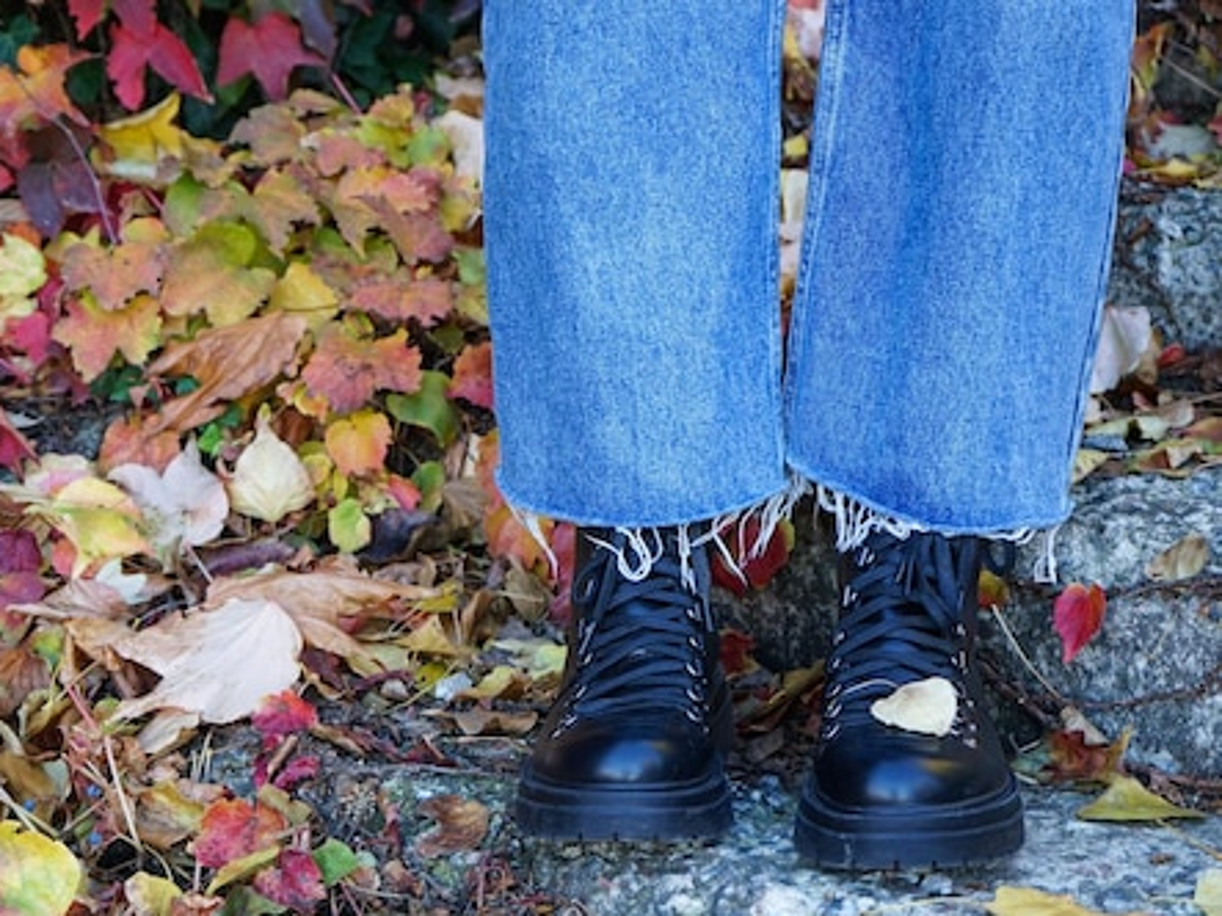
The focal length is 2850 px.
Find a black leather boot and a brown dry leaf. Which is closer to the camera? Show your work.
Black leather boot: pixel (908, 749), depth ≈ 132.8 cm
Brown dry leaf: pixel (321, 602), depth ≈ 164.0 cm
Comparison: 132.8 < 164.0
Answer: black leather boot
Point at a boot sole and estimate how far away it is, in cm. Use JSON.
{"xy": [908, 834], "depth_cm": 131.7}
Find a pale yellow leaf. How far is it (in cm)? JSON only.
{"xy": [216, 660], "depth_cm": 157.1}
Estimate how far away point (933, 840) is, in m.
1.319
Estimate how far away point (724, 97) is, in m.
1.311
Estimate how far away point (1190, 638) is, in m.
1.476
